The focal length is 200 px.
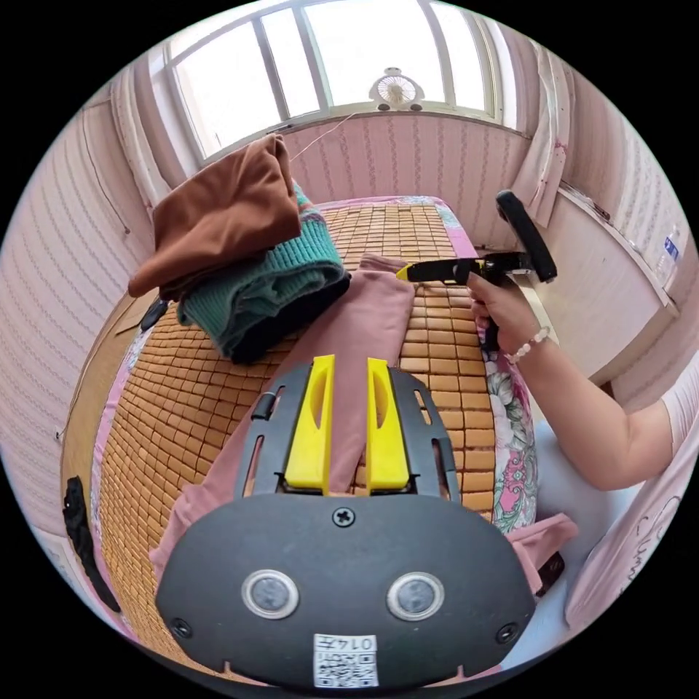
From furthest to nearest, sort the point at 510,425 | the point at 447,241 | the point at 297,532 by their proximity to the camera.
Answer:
the point at 447,241
the point at 510,425
the point at 297,532

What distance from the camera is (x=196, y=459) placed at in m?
0.199

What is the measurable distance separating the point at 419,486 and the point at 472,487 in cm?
14.4

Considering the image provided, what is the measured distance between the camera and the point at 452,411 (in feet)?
0.606

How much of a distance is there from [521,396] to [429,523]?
220 millimetres

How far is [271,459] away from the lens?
0.064 meters

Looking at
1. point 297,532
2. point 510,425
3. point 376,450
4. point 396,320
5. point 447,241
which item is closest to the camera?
point 297,532

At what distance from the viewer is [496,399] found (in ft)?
0.600

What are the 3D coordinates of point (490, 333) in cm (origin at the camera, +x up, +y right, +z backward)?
(2.6, 16.2, -20.7)

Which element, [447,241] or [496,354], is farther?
[447,241]

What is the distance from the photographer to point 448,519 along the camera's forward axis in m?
0.042

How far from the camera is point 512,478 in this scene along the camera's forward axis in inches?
5.51

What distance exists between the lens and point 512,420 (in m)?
0.169

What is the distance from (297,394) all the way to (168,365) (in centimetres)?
38.8

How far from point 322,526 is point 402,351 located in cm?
20.4

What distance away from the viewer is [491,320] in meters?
0.199

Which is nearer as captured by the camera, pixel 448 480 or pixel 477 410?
pixel 448 480

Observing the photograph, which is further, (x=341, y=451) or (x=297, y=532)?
(x=341, y=451)

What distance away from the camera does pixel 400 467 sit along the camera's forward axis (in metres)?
0.064

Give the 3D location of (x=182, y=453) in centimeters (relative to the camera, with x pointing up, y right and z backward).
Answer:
(-13.5, -23.5, -20.5)

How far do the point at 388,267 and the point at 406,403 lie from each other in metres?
0.270

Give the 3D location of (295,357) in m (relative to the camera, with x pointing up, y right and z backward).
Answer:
(-0.002, -0.068, -0.244)

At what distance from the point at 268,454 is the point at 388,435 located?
0.046 meters
